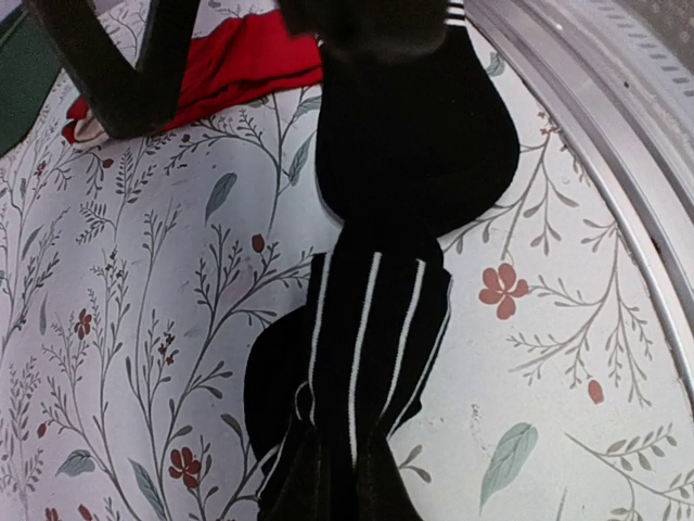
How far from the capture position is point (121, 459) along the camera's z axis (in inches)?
4.58

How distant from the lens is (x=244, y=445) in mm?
113

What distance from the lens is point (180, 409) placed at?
0.399 feet

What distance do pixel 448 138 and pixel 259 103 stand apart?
0.101 meters

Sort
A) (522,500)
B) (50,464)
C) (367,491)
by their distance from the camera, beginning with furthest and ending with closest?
(50,464), (522,500), (367,491)

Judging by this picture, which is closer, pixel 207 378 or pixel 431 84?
pixel 207 378

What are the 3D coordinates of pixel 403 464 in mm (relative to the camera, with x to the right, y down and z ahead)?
(19, 65, 102)

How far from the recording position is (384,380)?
8.4 centimetres

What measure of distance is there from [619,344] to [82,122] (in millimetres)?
298

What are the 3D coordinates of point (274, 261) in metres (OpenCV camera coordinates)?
(-0.026, 0.002, 0.140)

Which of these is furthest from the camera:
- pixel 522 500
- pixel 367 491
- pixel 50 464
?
pixel 50 464

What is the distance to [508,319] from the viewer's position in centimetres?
11.4

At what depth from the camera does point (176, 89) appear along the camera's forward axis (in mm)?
78

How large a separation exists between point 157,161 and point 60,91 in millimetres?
229

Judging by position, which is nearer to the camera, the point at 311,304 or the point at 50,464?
the point at 311,304

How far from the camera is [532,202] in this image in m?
0.129

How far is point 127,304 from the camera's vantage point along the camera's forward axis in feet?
0.477

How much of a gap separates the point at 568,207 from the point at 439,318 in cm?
7.7

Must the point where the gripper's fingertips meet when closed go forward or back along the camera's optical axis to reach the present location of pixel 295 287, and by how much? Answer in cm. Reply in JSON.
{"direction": "forward", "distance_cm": 4.0}

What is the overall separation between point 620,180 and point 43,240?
310mm

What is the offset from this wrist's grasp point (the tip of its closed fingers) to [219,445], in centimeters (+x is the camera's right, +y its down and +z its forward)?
(-4.4, 1.5, 2.0)

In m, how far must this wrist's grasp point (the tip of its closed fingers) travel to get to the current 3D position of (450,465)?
0.036

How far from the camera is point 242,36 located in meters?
0.191

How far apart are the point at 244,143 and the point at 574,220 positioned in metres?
0.150

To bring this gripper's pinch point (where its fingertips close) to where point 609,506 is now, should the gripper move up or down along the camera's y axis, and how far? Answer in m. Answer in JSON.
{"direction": "down", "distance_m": 0.031}

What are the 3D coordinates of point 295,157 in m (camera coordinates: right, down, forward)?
(-0.021, -0.043, 0.159)

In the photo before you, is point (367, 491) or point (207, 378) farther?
point (207, 378)
